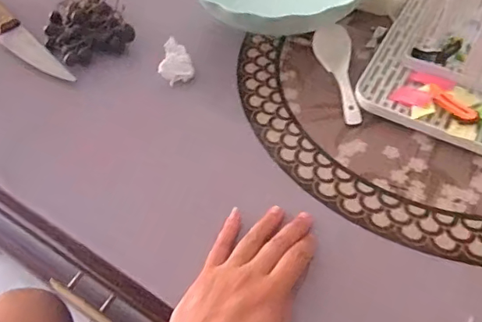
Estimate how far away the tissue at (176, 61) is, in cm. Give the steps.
Edges: (163, 45), (194, 76)
Real span across the view ≈ 5.1 cm
Apparent span = √((194 - 163)² + (76 - 45)²) = 44 px
Focal length ≈ 480 px
Depth = focal length · real span / apparent span = 480 · 5.1 / 44 = 55.6 cm
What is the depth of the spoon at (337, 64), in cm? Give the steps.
Edges: (318, 29), (361, 123)
Real span across the view ≈ 11.6 cm
Apparent span = √((361 - 318)² + (123 - 29)²) = 103 px
Depth = focal length · real span / apparent span = 480 · 11.6 / 103 = 54.1 cm
